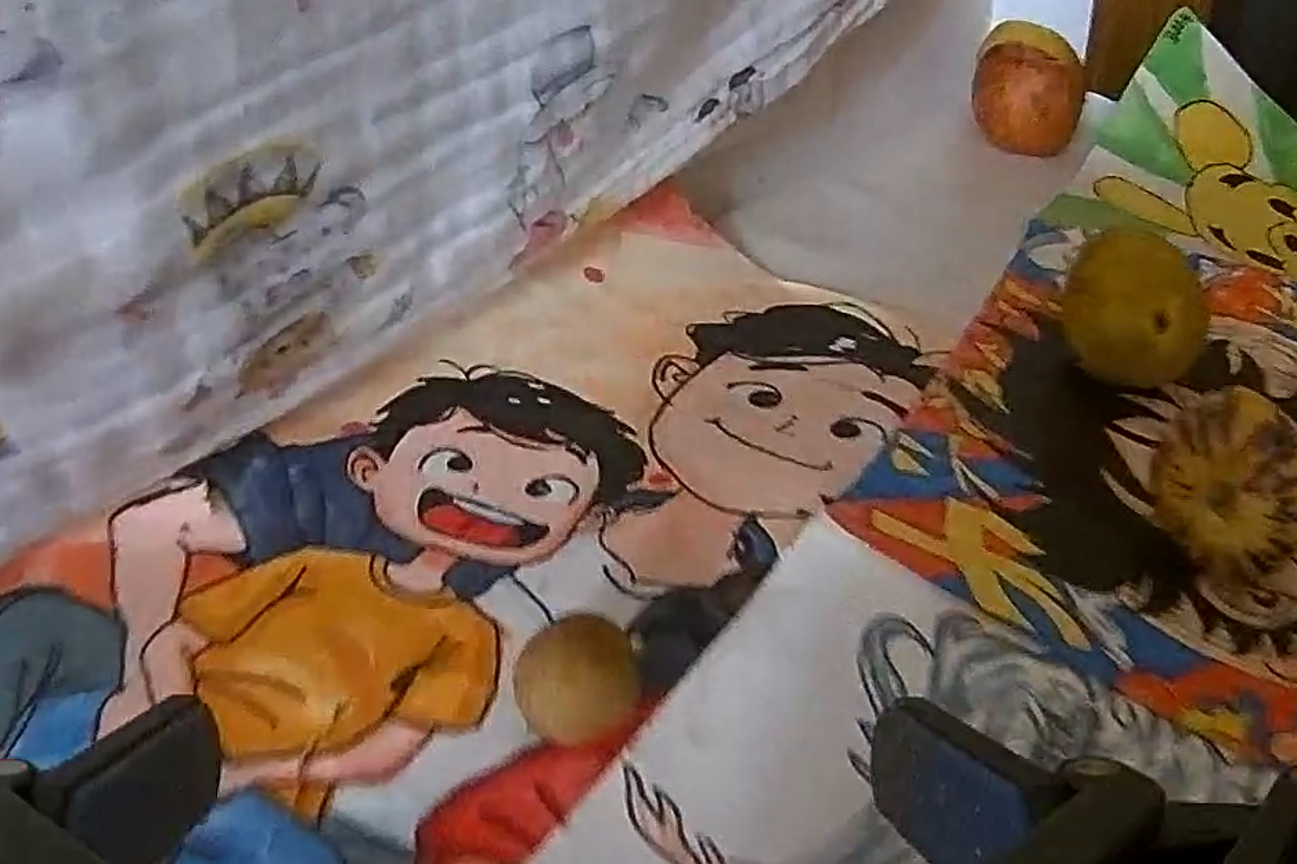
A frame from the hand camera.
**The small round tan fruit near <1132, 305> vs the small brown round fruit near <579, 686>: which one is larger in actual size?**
The small round tan fruit.

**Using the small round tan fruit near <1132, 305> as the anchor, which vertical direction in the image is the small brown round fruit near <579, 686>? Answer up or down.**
Down.

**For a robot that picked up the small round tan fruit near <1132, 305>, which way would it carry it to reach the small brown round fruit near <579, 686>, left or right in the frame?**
Left.

